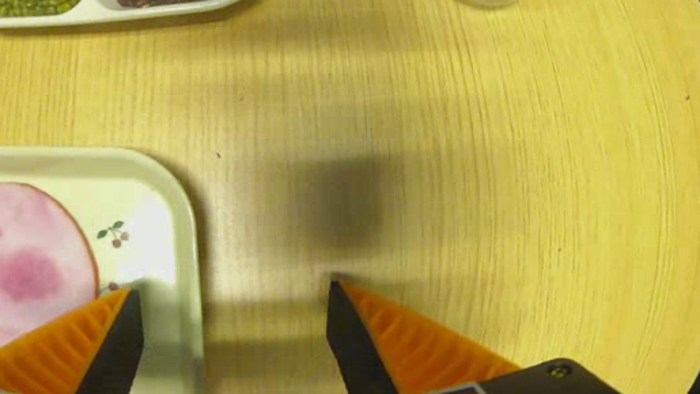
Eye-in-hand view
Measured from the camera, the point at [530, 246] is 7.0 inches away.
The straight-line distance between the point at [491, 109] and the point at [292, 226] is 3.9 inches.
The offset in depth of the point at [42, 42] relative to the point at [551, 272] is -1.6 inches.
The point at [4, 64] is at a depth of 5.3 inches.
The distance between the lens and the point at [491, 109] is 6.9 inches.
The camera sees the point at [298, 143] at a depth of 6.3 inches.
